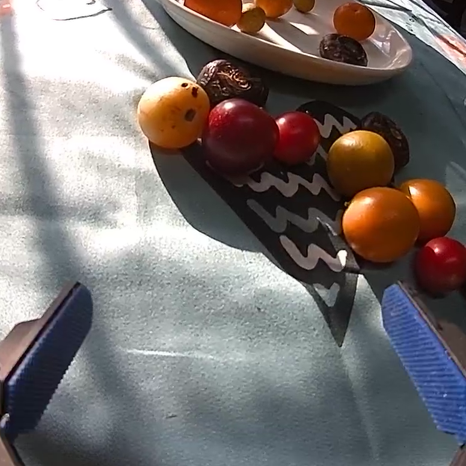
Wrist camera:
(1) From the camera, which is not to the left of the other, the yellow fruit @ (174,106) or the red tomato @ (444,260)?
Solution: the red tomato
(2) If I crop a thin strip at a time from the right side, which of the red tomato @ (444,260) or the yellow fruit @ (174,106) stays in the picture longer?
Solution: the yellow fruit
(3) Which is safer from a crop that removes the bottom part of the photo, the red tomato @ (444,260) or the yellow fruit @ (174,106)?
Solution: the yellow fruit
